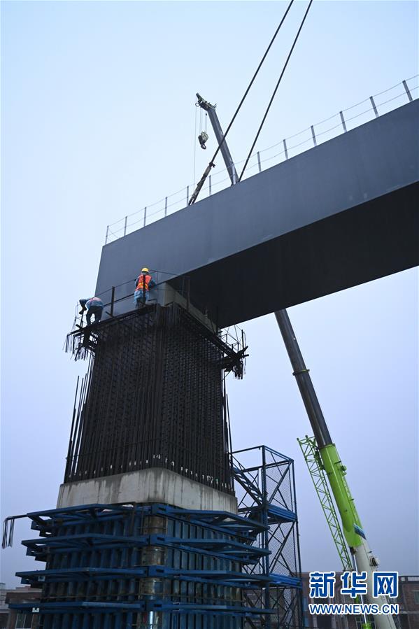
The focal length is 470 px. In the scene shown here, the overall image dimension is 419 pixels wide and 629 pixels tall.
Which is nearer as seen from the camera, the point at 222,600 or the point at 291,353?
the point at 222,600

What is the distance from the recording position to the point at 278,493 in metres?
19.5

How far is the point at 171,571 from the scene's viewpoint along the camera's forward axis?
12227 mm

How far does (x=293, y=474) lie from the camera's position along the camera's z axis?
66.0 ft

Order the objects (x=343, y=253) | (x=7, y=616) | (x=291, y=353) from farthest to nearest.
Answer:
(x=7, y=616) → (x=291, y=353) → (x=343, y=253)

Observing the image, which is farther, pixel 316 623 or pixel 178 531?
pixel 316 623

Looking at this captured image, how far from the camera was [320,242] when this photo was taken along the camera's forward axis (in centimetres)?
1634

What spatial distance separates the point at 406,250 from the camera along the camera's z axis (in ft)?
56.0

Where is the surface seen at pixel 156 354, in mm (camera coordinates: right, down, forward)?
(-1841, 1381, 16312)

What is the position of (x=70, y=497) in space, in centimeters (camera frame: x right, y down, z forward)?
(-446, 587, 1509)

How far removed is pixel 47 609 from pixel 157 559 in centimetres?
379

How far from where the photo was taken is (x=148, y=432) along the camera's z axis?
587 inches

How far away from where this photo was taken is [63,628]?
1298cm

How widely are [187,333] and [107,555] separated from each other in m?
7.99

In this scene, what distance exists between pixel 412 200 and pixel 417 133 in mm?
2099

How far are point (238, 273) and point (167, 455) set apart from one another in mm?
7114

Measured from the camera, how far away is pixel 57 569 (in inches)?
510

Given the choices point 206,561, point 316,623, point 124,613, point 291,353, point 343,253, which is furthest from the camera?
point 316,623

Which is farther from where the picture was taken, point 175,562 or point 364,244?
point 364,244

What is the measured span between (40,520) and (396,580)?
17.1 meters

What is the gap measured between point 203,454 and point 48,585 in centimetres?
602

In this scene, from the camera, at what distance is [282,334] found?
2792 centimetres

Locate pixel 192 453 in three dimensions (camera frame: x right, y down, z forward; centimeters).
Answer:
(-58, 463, 1576)
